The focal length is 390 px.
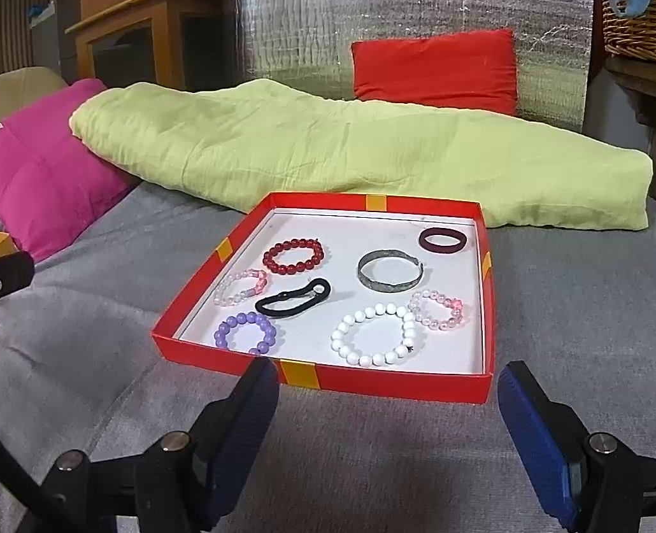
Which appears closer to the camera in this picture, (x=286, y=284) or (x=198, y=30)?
(x=286, y=284)

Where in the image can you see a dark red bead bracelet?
(293,255)

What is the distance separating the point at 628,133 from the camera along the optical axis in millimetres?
787

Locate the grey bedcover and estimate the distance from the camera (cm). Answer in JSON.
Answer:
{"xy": [602, 321], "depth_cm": 28.6}

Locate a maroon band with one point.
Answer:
(442,239)

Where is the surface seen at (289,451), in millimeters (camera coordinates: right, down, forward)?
(-27, 116, 227)

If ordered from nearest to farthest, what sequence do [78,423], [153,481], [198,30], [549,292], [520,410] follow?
[153,481] < [520,410] < [78,423] < [549,292] < [198,30]

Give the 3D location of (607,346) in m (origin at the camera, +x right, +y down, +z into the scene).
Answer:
(0.230, 0.069, 0.260)

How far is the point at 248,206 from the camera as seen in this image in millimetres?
513

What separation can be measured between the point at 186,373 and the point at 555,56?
100.0 centimetres

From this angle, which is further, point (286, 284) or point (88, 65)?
point (88, 65)

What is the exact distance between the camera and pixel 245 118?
0.612 metres

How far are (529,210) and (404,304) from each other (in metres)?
0.218

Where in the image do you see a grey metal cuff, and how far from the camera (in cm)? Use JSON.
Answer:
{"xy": [392, 274], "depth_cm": 36.8}

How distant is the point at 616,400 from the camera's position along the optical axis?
0.704ft

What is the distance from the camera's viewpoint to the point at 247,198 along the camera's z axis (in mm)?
506

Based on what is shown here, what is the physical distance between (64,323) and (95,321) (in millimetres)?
48

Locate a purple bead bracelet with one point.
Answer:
[245,334]

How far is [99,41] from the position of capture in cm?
88.0

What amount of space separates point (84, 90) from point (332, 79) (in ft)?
2.118

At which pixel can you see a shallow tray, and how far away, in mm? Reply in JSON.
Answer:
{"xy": [379, 388], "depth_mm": 250}

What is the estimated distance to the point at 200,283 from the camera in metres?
0.368

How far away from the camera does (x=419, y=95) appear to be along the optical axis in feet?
2.755
